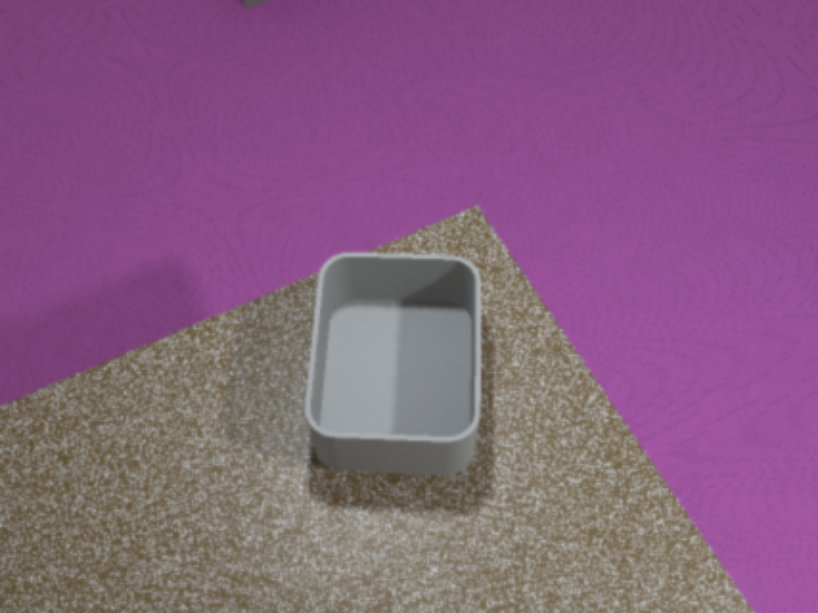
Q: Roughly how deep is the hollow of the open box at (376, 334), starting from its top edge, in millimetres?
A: 96
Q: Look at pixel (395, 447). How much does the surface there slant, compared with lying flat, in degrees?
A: 88
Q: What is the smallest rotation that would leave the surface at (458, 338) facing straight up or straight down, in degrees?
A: 0
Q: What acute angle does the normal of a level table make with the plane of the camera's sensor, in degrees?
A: 59
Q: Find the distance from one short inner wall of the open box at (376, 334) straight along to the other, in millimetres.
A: 225
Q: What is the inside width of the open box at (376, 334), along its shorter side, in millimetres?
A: 177
